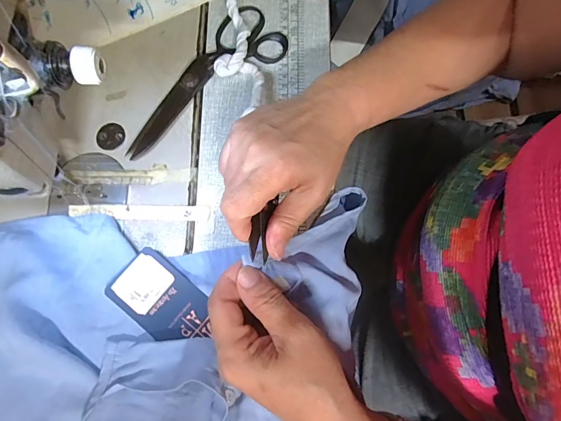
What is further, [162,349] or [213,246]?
[213,246]

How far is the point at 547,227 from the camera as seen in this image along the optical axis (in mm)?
229

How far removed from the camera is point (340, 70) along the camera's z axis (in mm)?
280

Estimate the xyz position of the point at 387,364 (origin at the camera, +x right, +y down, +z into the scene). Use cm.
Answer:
(12.4, 18.0, 45.1)

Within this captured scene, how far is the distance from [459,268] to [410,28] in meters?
0.196

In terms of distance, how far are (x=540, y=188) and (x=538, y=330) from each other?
86mm

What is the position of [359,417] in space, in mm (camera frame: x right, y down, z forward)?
(46, 121, 226)

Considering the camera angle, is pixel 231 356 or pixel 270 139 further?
pixel 270 139

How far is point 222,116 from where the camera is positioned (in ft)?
1.076

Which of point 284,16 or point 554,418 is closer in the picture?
point 554,418

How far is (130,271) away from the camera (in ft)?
0.931

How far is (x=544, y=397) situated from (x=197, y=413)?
0.695 feet

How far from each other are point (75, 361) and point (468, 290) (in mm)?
300

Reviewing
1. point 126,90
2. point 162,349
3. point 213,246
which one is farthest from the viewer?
point 126,90

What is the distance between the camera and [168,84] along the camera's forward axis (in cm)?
33.4

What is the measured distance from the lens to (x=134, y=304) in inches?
10.92

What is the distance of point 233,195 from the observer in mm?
228

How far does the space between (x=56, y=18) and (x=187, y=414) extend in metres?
0.358

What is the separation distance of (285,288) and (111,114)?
0.214 meters

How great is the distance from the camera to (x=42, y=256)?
291 mm

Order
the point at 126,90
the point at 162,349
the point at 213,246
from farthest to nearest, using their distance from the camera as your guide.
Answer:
1. the point at 126,90
2. the point at 213,246
3. the point at 162,349

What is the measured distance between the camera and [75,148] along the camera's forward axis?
12.70 inches

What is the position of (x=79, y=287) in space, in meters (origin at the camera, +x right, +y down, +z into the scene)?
(-0.153, 0.058, 0.290)
